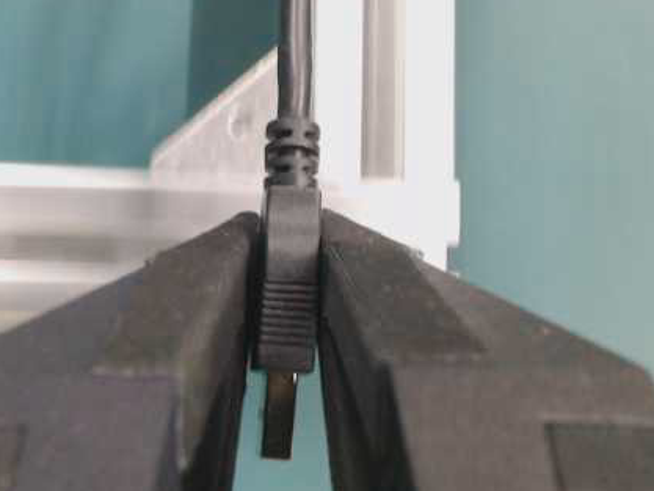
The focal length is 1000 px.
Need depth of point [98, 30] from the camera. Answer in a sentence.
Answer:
Point [98, 30] appears at a camera distance of 0.212 m.
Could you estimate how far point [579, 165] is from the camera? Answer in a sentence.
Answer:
The range from the camera to point [579, 165] is 0.230 m.
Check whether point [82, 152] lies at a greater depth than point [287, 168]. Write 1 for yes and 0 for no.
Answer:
1
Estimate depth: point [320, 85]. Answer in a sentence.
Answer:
Along the camera's viewing axis, point [320, 85] is 0.191 m out.
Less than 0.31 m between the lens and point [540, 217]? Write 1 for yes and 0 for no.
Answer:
1
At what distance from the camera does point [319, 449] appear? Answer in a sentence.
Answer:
In camera coordinates, point [319, 449] has a depth of 0.214 m.
